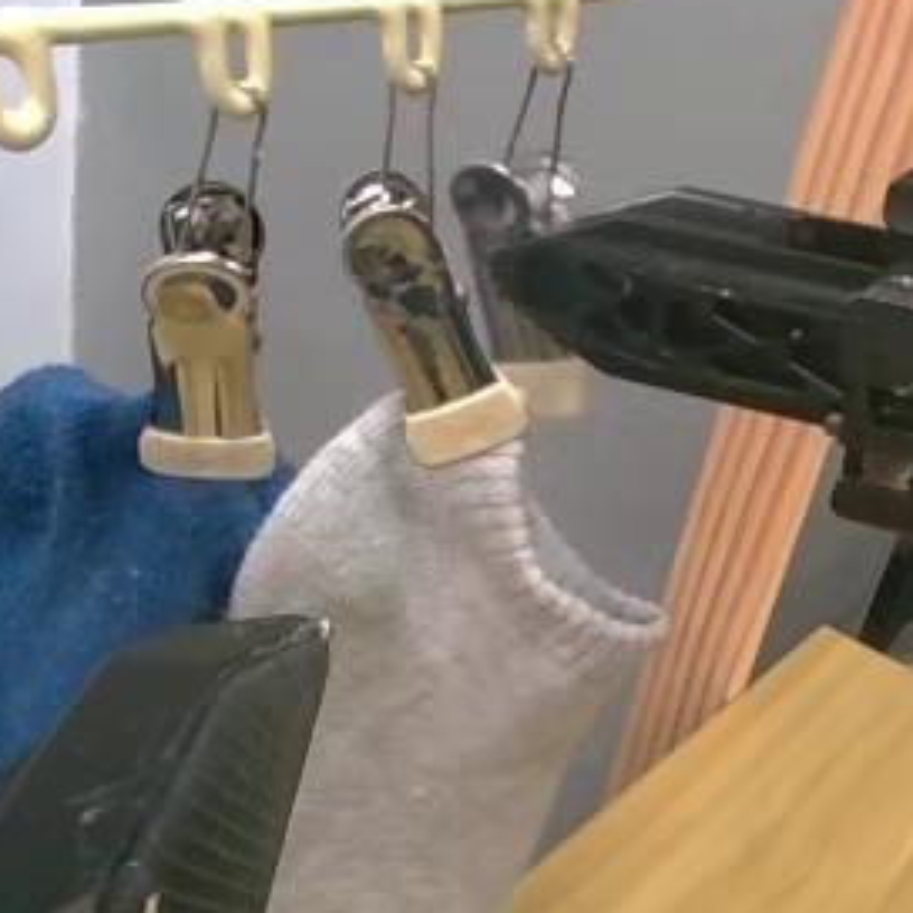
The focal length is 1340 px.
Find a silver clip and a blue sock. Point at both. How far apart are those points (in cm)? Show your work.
Silver clip: at (209, 431), depth ~ 21.3 cm
Blue sock: at (88, 552), depth ~ 22.5 cm
Gap in the image plane ~ 3.0 cm
Depth gap = 22.5 - 21.3 = 1.2 cm
Total distance = sqrt(gap in the image plane**2 + depth gap**2) = sqrt(3.0**2 + 1.2**2) = 3.2 cm
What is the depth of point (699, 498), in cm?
55.4
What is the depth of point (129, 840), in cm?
6.7
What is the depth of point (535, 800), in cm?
29.7
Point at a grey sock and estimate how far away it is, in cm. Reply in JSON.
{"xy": [485, 642], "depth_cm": 24.9}
